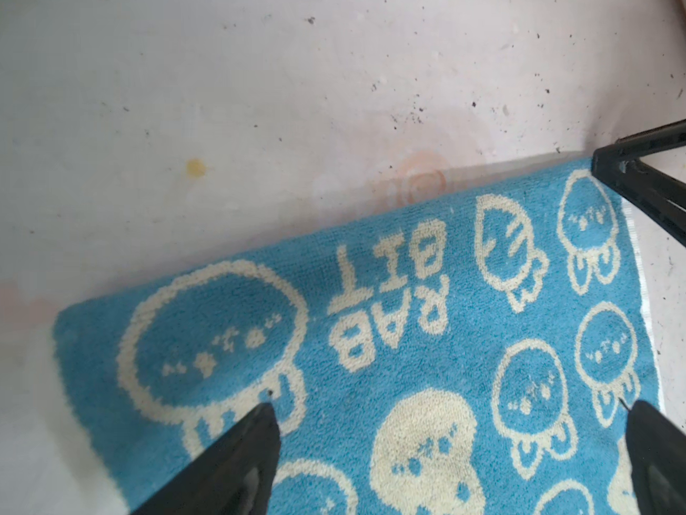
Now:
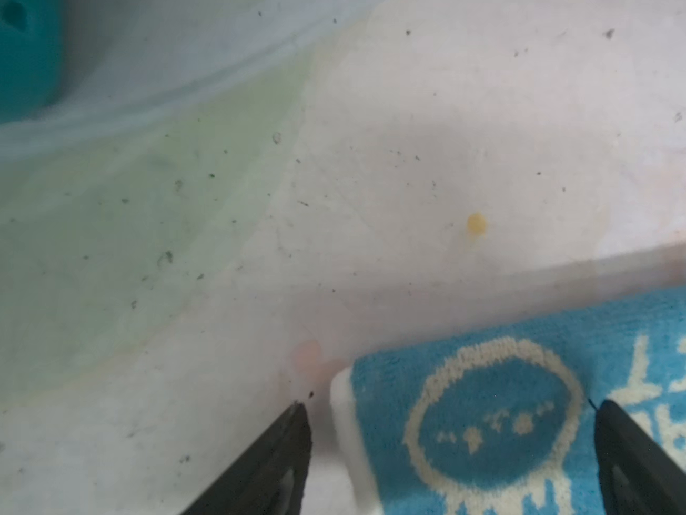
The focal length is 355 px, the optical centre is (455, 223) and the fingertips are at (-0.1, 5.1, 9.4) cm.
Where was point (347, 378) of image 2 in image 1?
[48, 331]
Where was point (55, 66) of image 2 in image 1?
out of view
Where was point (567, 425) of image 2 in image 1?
[297, 332]
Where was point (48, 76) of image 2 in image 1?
out of view
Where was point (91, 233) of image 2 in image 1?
out of view
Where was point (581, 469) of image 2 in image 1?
[310, 361]
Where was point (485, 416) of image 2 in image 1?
[214, 338]
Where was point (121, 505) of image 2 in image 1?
out of view
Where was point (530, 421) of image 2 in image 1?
[261, 334]
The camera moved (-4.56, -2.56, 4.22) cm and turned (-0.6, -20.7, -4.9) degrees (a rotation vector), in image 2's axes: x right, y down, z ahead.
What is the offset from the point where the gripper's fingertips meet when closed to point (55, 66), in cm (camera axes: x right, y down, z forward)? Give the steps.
In image 1: out of view, so can't triangulate
Depth by eye: about 8.4 cm
Right of the camera: about -9.5 cm
Down from the camera: about -3.5 cm
Offset = (right, down, depth) - fingertips = (-9.5, -3.5, 8.4) - (-0.1, 5.1, 9.4) = (-9.4, -8.6, -1.0) cm
Between the fingers? no
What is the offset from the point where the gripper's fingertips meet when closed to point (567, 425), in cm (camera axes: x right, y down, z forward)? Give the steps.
In image 1: (297, 332)
Lens distortion: small
Without the rotation = (297, 332) rotated by (0.6, 20.7, 4.9) degrees = (427, 311)
Disparity in x = 427 - 567 = -140 px
Pixels from centre = 427 - 455 = -28 px
Depth = (focal length * move right - pixels from centre * move ahead) / disparity = (355 * (-4.56) - (-28) * 4.22) / (-140) = (-1618.8 - (-118.16)) / (-140) = -1500.64 / (-140) = 10.7 cm
Right of the camera: about 3.4 cm
Down from the camera: about 5.7 cm
Offset = (right, down, depth) - fingertips = (3.4, 5.7, 10.7) - (-0.1, 5.1, 9.4) = (3.5, 0.6, 1.3) cm
Between the fingers? maybe
